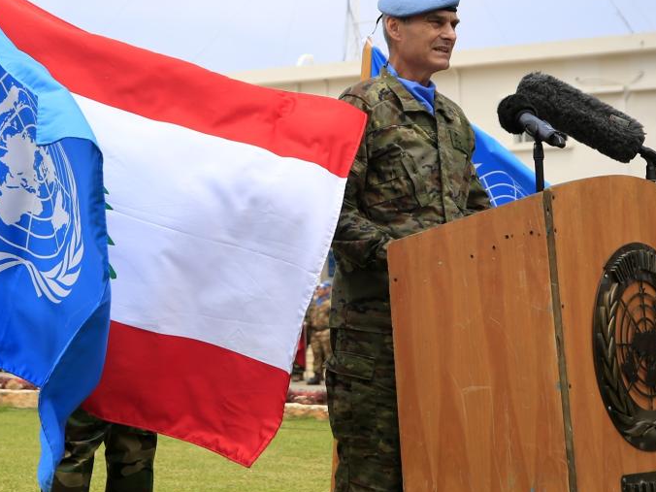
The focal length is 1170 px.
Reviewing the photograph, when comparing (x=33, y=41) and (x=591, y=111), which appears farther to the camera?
(x=33, y=41)

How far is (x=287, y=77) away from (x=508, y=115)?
24.4 meters

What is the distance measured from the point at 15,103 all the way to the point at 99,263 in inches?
40.3

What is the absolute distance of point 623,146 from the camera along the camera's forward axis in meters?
3.78

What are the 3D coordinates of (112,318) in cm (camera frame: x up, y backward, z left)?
(-27, -428, 79)

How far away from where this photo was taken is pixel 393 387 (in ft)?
12.8

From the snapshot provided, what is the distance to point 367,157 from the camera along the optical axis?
419 cm

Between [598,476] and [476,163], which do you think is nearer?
[598,476]

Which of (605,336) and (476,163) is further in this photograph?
(476,163)

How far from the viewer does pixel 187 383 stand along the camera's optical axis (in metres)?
4.33

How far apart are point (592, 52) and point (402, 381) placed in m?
21.7

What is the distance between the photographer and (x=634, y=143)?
12.5 feet

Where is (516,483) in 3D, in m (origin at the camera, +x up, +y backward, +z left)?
(-0.69, -3.38, -0.55)

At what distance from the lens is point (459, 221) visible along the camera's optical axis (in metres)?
3.52

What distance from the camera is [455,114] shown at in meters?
4.28

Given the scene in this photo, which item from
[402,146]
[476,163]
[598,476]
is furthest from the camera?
[476,163]

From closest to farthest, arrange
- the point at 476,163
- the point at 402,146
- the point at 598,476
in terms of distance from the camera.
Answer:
the point at 598,476 < the point at 402,146 < the point at 476,163

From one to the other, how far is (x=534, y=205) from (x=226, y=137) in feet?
5.39

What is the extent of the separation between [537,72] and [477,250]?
2.49 ft

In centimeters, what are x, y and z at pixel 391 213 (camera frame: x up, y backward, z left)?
(11, -405, -22)

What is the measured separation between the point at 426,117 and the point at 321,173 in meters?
0.46

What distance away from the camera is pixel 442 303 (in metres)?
3.55

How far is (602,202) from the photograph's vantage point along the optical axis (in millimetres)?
3525
